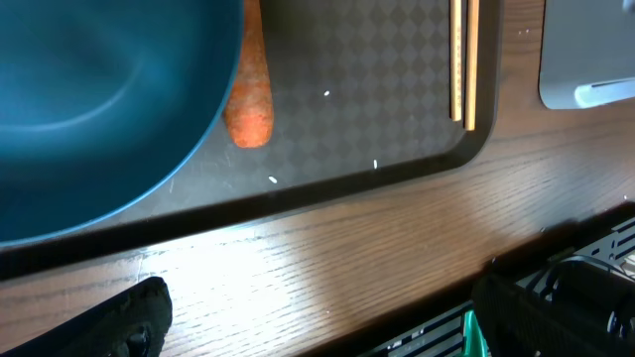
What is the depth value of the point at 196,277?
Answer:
0.219 m
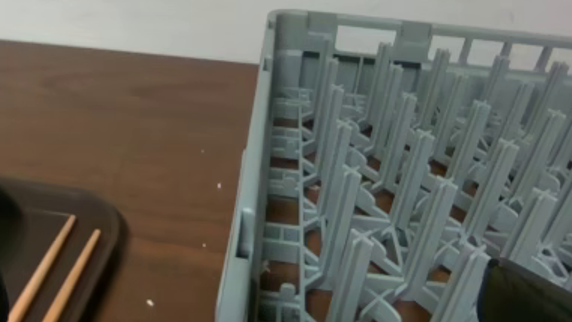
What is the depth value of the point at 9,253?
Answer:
0.303 m
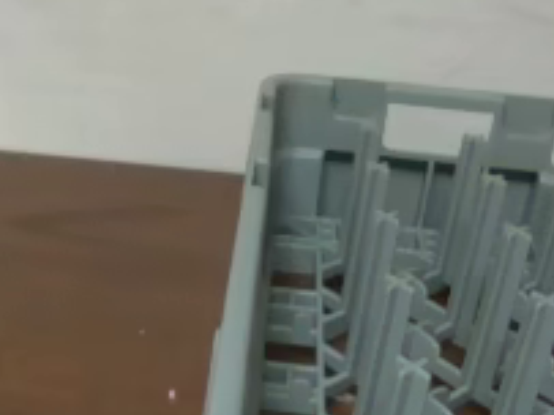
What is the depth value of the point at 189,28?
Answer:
0.579 m
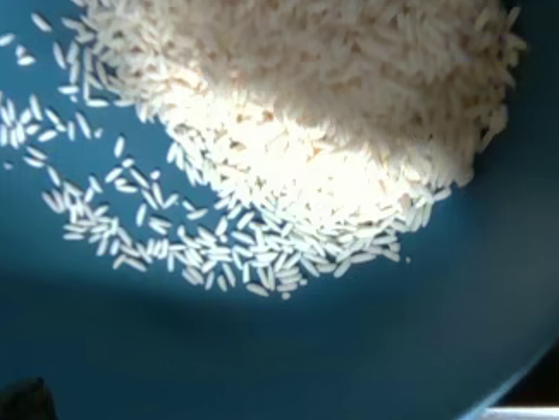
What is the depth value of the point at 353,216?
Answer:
0.140 m
